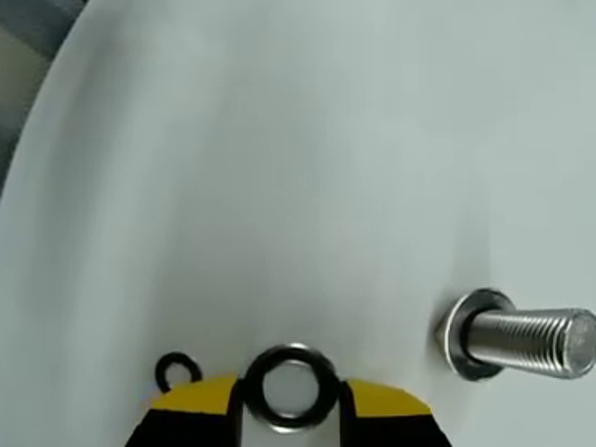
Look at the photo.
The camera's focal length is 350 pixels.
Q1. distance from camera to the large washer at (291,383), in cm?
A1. 12.0 centimeters.

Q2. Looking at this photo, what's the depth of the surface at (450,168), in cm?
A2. 14.2 centimeters.

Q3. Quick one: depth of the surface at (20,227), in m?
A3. 0.129 meters.

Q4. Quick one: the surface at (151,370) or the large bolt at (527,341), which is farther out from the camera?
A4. The surface at (151,370).

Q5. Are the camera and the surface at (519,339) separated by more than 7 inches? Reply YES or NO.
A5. NO.

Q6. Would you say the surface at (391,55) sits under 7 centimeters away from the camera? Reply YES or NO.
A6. NO.

